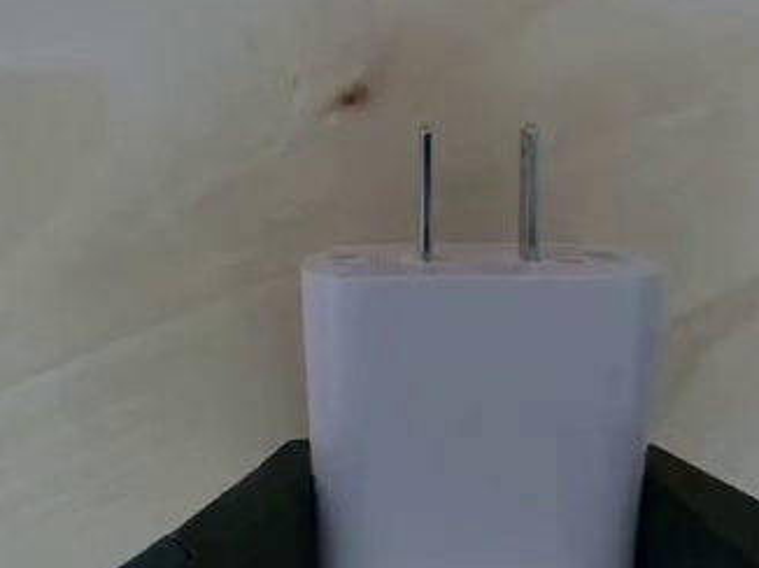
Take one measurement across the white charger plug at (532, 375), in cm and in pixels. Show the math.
Actual span ≈ 3.8 cm
Endpoints: (308, 380), (654, 373)
Apparent span = √((654 − 308)² + (380 − 373)²) = 346 px
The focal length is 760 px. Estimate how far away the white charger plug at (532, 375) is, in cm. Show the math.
Depth = focal length × actual span / apparent span = 760 × 3.8 / 346 = 8.3 cm
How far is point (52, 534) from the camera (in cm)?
11.6
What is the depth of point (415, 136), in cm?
10.0
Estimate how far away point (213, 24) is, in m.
0.097
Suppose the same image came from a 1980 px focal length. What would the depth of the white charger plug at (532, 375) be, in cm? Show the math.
Depth = focal length × actual span / apparent span = 1980 × 3.8 / 346 = 21.7 cm
